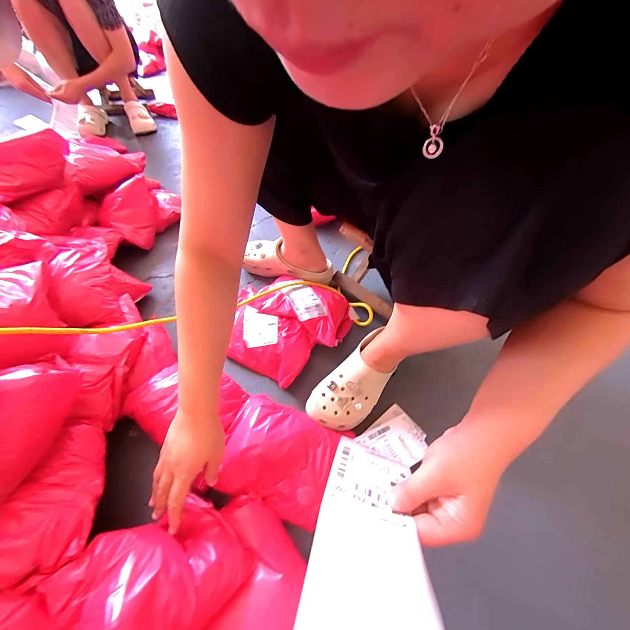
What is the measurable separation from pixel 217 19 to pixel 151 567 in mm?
528

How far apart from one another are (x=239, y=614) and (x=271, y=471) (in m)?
0.156

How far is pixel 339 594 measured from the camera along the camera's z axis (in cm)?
16.8

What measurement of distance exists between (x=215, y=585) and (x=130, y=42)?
167.6 cm

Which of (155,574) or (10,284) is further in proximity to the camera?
(10,284)

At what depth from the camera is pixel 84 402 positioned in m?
0.418

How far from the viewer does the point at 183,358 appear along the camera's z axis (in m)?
0.353

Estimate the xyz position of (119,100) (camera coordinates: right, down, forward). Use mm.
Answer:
(-1049, -1148, 1448)

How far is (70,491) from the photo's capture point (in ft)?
1.178

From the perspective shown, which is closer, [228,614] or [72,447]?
[228,614]

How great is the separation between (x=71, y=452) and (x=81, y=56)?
5.140 feet

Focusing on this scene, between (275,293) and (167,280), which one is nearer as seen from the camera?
(275,293)

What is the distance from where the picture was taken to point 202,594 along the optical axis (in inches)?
12.41

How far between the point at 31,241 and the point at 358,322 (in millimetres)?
634

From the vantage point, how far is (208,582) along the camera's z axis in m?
0.323

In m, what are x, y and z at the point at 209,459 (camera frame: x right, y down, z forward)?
(-0.145, 0.199, 0.372)

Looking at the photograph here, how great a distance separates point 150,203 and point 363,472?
89.1cm

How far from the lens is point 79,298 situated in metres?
0.504

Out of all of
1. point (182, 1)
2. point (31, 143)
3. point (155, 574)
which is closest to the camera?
point (182, 1)

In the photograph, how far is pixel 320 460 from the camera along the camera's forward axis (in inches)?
17.39

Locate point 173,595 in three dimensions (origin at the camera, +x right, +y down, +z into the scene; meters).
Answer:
(-0.158, 0.314, 0.302)

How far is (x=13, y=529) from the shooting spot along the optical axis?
31.7 cm

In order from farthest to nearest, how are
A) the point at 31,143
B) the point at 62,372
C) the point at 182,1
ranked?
the point at 31,143 → the point at 62,372 → the point at 182,1
